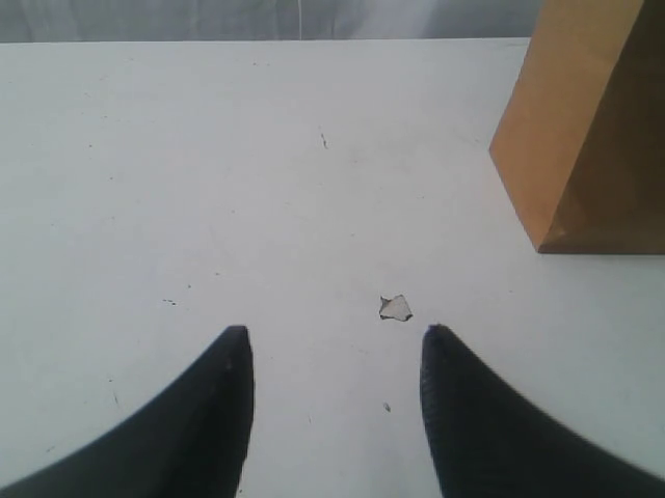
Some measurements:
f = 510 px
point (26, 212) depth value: 40.6 cm.
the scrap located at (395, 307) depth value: 34.1 cm.
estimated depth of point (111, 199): 42.4 cm.
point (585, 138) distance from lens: 34.1 cm.
